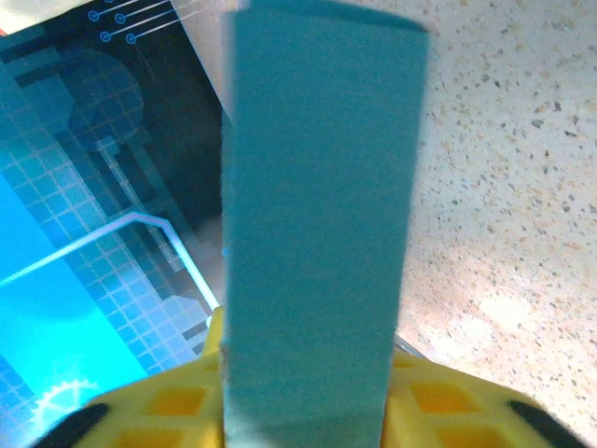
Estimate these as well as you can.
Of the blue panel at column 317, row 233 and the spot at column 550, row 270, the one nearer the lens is the blue panel at column 317, row 233.
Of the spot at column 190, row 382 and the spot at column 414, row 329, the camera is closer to the spot at column 190, row 382.
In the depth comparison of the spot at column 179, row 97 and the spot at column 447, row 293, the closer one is the spot at column 447, row 293.
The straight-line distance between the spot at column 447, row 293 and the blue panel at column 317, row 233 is 0.233 metres.
